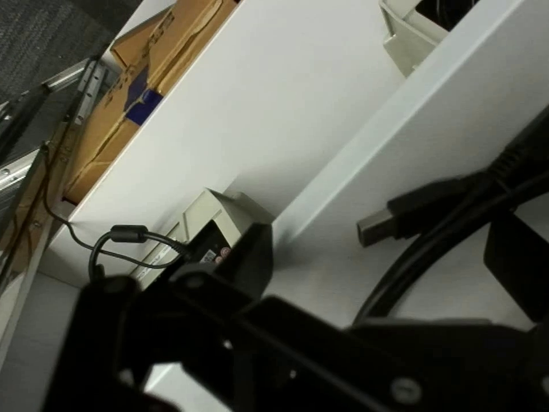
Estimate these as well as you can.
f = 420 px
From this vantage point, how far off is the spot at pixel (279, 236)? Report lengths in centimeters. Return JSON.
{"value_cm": 15.8}

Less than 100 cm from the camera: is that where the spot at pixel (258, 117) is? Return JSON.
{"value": true}

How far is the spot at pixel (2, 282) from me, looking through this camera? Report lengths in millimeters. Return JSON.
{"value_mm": 392}

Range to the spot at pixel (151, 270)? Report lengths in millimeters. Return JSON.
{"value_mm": 431}

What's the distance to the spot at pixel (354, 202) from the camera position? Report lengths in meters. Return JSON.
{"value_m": 0.151}

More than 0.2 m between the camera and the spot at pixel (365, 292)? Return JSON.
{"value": false}

